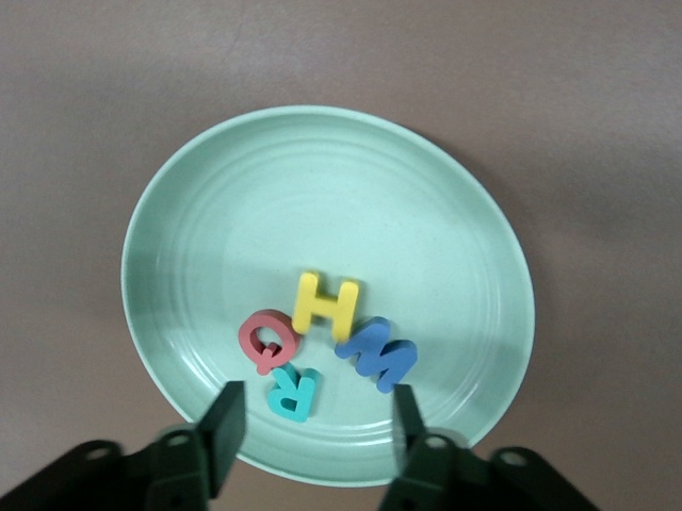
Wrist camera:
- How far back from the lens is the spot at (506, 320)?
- Roughly 18.7 centimetres.
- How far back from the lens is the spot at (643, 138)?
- Roughly 17.1 centimetres.
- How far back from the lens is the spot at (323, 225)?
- Roughly 20.5 centimetres.
